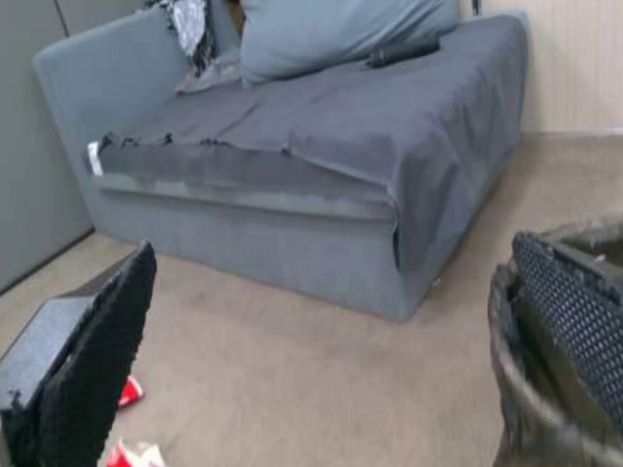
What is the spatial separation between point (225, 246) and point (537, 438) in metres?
0.873

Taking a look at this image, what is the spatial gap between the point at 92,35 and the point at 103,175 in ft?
1.369

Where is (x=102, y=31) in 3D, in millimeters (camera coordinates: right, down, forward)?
(-745, -541, 1468)

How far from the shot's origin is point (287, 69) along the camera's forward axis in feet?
4.125

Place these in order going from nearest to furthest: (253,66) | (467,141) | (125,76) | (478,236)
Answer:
(467,141)
(478,236)
(253,66)
(125,76)

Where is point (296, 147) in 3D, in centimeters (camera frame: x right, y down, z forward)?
(-3.0, -12.2, 80.0)

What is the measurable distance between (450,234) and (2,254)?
4.672 feet

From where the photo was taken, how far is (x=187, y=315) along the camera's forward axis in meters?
1.023

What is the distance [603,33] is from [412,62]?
1.774 feet

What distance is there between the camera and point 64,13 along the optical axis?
57.69 inches

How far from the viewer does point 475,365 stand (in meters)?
0.710

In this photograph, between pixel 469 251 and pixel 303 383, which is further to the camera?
pixel 469 251

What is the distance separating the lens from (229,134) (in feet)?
3.117

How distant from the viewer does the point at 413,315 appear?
2.737 feet

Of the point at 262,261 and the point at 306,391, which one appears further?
the point at 262,261

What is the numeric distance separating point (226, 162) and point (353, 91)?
30.7 centimetres

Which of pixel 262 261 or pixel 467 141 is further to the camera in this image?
pixel 262 261

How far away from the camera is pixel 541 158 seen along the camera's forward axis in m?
1.195

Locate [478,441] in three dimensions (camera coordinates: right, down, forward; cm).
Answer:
(23.6, 22.2, 60.6)

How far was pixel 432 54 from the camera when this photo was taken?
3.414 ft

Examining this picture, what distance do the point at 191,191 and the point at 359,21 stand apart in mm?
582

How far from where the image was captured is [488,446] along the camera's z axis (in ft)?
1.959

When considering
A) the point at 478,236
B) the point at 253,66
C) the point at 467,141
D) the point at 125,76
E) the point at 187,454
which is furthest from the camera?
the point at 125,76
